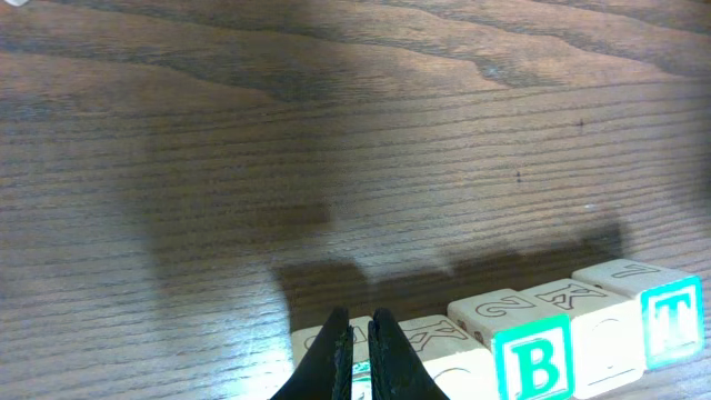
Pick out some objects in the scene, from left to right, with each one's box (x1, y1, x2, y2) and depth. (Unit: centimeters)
- white letter block: [399, 316, 499, 400], 11.2 cm
- white letter block: [448, 289, 574, 400], 11.7 cm
- white letter block: [521, 279, 645, 399], 12.4 cm
- white letter block: [573, 259, 704, 369], 13.2 cm

